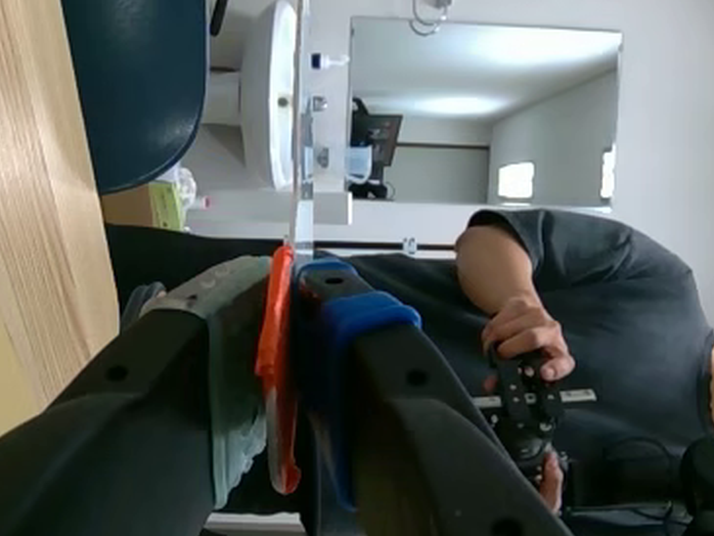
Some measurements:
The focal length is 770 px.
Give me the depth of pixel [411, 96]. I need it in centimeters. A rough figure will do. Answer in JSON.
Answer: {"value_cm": 294}
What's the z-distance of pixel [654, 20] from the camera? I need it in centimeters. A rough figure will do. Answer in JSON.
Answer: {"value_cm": 265}
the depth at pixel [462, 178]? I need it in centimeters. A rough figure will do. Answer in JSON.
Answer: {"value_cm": 307}
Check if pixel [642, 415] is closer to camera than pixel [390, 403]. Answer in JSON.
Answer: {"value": false}
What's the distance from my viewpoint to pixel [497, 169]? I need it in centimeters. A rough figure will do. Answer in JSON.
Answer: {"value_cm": 310}
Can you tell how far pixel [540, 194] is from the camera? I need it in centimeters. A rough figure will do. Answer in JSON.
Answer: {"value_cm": 311}
